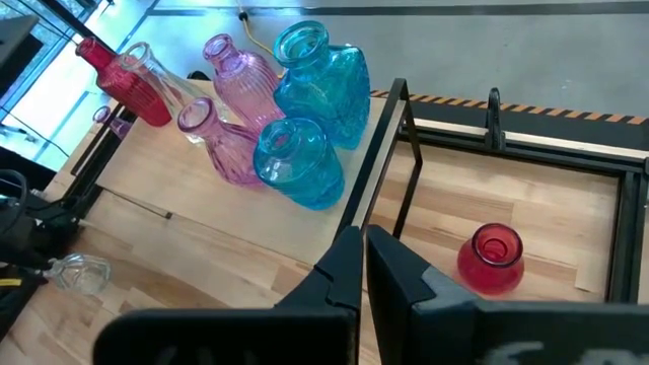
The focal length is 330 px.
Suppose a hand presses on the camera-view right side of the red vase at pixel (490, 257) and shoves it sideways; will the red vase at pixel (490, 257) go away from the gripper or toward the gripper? toward the gripper
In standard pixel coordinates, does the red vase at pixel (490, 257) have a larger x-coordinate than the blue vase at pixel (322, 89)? yes
